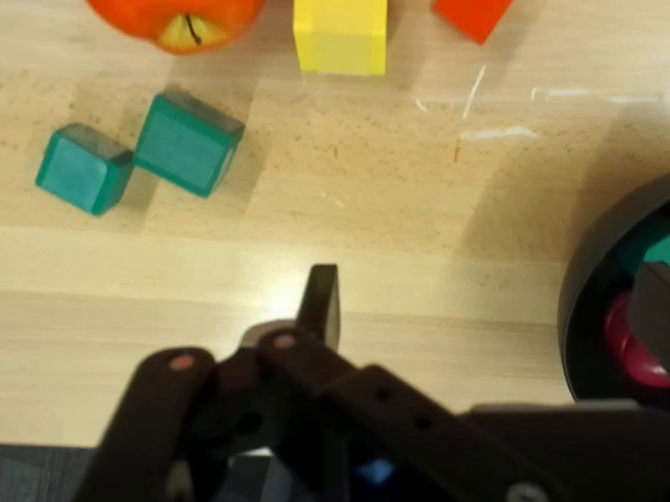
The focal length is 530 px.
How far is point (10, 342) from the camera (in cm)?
34.0
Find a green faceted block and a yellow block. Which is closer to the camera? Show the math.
Green faceted block: at (661, 240), depth ≈ 27.7 cm
Yellow block: at (338, 26), depth ≈ 23.0 cm
Comparison: 23.0 < 27.7
Closer to the camera: yellow block
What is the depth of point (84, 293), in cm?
32.6
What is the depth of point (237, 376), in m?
0.11
